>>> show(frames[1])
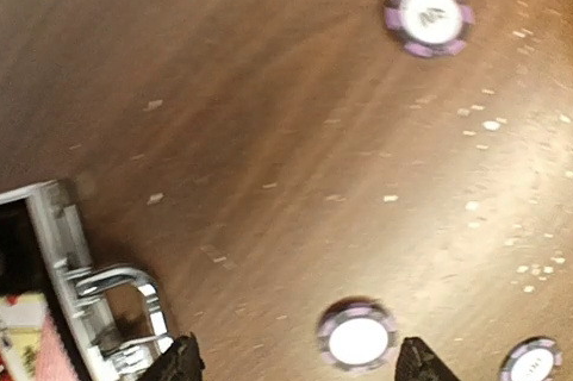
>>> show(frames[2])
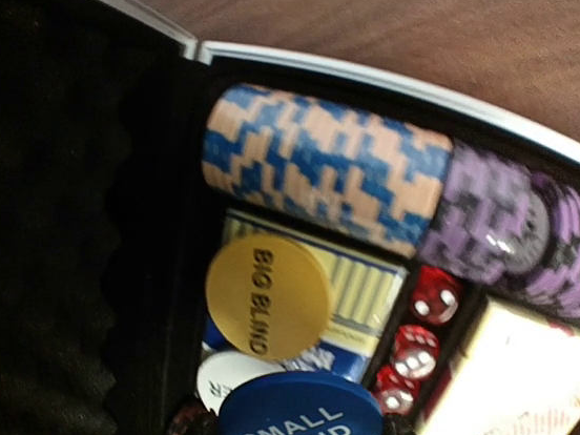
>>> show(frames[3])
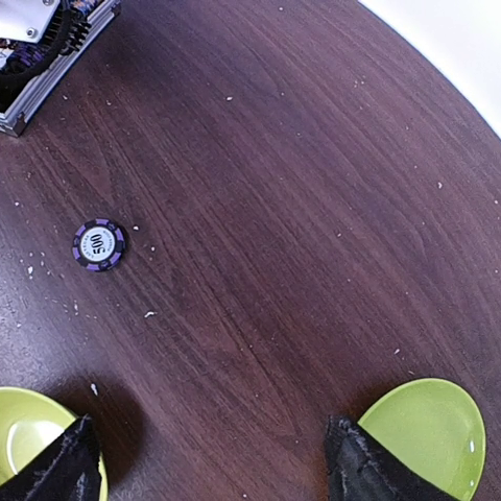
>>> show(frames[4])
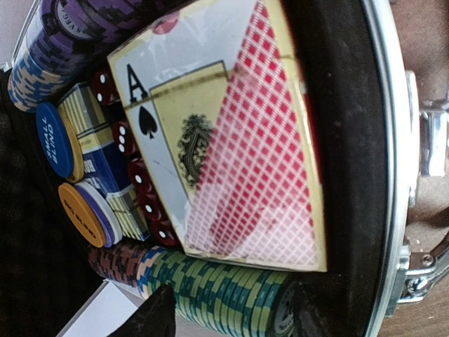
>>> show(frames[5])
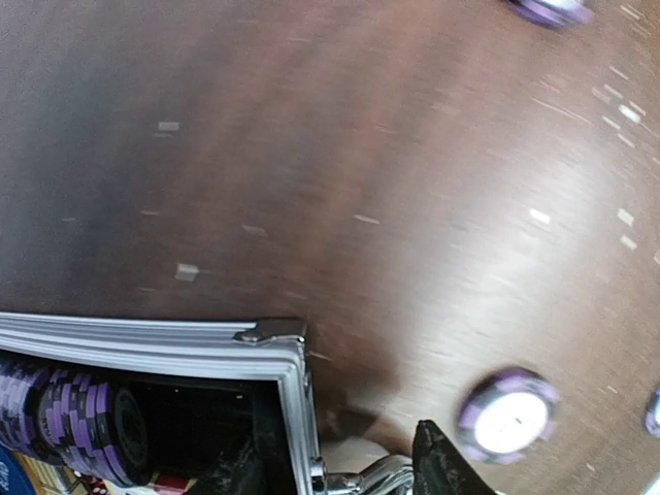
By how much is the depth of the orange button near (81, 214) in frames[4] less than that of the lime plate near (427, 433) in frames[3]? 0.099 m
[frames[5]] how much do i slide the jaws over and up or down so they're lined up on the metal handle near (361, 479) right by 0.007 m, down by 0.025 m
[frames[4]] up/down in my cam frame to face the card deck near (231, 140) up
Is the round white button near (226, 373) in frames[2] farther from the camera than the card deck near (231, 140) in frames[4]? yes
